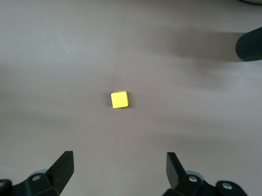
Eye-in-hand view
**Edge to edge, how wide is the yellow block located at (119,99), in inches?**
I'd say 2.1 in.

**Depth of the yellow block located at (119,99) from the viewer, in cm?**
Around 51.4 cm.

